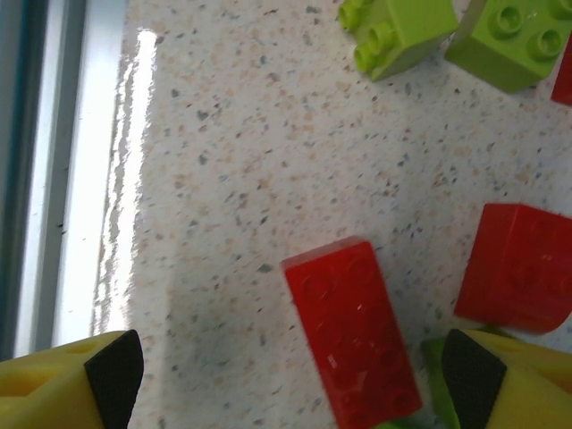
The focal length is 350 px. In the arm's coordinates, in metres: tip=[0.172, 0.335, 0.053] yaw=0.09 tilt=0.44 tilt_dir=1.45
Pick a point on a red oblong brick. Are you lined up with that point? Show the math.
Red oblong brick: pixel (352, 335)
Where the gripper would land: (281, 303)
Gap right in the image ~ 0.023 m
Gap up in the image ~ -0.006 m
Image right, in the arm's axes = (cos(yaw), sin(yaw)) = (cos(0.09), sin(0.09)) = (0.996, 0.090)
Image up, in the arm's axes = (-sin(yaw), cos(yaw)) = (-0.090, 0.996)
Move = gap right * image right + gap up * image up = 0.023 * (0.996, 0.090) + (-0.006) * (-0.090, 0.996) = (0.023, -0.004) m
Target = tip + move = (0.172, 0.335) + (0.023, -0.004) = (0.195, 0.331) m
Distance to move = sqrt(0.023**2 + (-0.004)**2) = 0.023 m
Lined up (within 0.02 m)? 0.023 >= 0.02, so no
